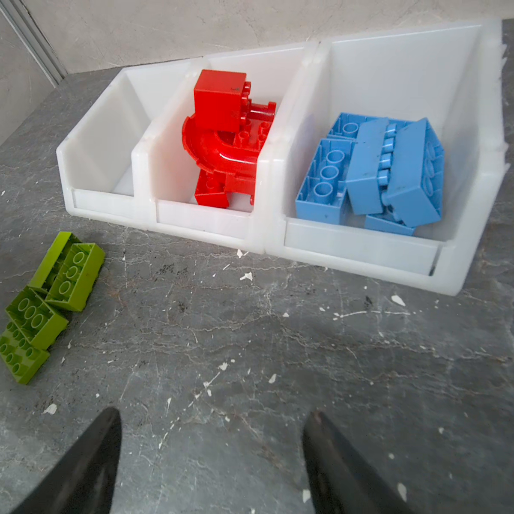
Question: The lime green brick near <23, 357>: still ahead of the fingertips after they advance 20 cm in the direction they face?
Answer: no

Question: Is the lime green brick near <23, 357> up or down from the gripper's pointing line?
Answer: down

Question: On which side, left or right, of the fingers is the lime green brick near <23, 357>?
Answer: left

